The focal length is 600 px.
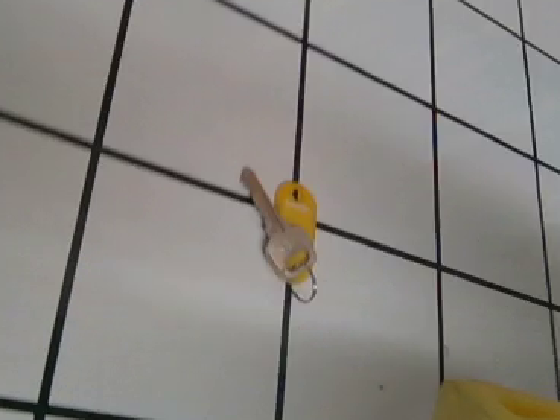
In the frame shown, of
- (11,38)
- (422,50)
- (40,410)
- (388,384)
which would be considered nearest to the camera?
(40,410)

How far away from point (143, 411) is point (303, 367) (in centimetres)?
7.8

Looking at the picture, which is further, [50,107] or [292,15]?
[292,15]

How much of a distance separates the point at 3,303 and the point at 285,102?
0.551ft

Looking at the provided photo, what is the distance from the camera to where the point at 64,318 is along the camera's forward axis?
0.21 meters

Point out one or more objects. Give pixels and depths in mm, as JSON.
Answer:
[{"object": "yellow key", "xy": [292, 218], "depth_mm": 284}]

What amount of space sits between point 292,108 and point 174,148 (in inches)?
2.97

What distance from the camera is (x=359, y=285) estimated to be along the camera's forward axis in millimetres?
303

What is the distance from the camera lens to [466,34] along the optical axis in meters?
0.42

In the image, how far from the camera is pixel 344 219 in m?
0.31

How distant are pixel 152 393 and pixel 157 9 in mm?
169

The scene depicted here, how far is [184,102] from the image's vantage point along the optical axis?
0.875 feet

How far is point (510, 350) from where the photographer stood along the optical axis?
360 mm

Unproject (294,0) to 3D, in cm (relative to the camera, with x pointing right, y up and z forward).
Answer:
(0.8, 11.4, 32.8)

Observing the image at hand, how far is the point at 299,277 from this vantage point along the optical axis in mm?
277

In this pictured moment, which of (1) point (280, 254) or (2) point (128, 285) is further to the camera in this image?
(1) point (280, 254)

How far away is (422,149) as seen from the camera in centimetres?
36.1

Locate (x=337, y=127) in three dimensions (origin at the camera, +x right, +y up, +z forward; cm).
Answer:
(2.9, 4.4, 32.2)
